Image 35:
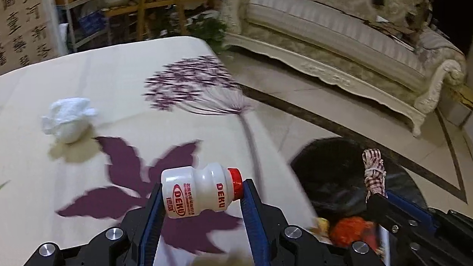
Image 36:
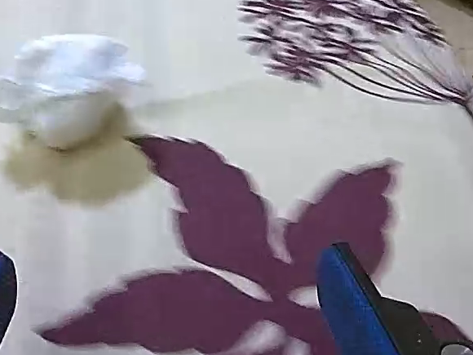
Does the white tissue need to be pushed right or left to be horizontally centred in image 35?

right

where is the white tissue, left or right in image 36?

left

